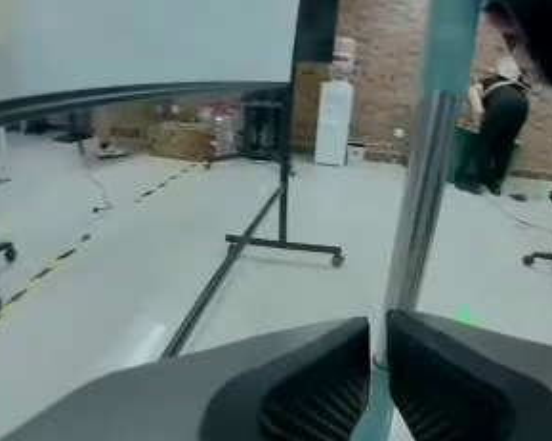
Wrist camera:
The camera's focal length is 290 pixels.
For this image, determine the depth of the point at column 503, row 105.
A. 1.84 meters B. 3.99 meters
A. 1.84 meters
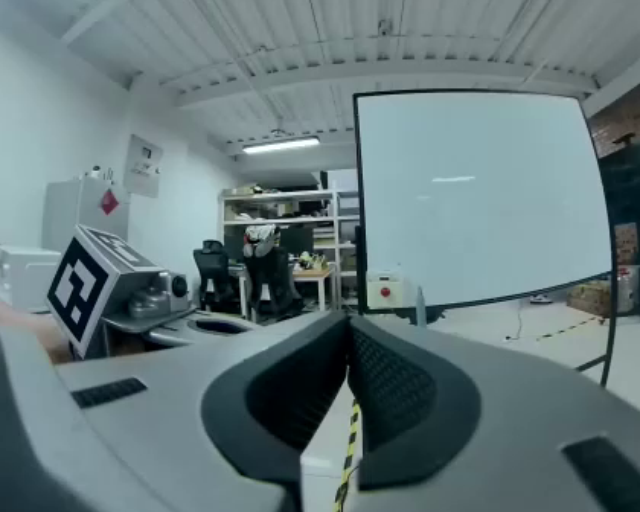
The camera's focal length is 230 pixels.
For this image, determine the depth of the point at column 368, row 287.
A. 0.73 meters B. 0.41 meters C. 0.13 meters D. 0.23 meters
A. 0.73 meters
